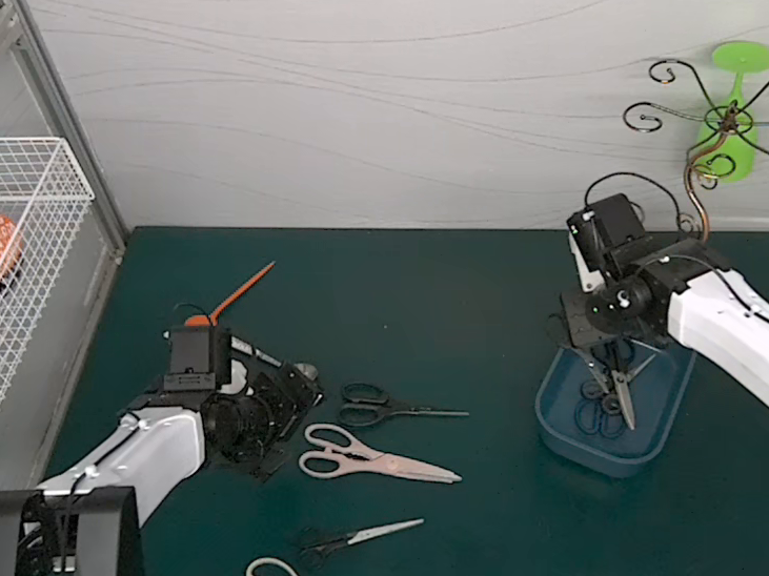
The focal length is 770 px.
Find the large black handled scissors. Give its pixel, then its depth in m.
(364, 406), 1.030 m
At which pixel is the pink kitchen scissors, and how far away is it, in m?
(331, 452), 0.984 m
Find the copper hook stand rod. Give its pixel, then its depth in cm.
(716, 152), 95.3 cm
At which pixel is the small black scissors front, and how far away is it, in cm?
(316, 547), 90.5 cm
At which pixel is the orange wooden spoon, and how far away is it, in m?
(245, 288), 1.159 m
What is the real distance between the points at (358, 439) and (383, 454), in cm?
3.9
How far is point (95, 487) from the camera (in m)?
0.504
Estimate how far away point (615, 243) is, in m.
0.727
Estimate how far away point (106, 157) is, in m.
1.154
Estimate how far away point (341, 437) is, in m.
0.999
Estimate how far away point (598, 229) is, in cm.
73.7
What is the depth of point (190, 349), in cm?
75.3
